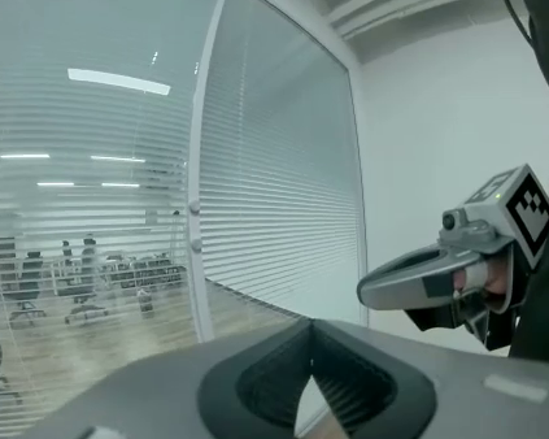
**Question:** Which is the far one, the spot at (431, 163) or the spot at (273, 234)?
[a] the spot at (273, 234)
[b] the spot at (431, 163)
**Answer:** b

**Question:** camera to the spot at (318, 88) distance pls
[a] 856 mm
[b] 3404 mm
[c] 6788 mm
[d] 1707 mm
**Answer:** a

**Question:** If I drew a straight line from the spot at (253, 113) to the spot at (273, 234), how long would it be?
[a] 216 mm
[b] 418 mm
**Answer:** b

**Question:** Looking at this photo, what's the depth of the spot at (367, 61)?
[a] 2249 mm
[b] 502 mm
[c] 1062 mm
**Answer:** c

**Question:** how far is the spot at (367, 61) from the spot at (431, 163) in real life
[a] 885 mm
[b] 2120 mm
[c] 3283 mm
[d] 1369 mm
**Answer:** a

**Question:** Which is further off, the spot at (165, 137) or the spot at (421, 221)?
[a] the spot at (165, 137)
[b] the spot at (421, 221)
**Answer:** b

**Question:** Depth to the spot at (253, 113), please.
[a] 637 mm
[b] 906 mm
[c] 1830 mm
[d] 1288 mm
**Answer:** a

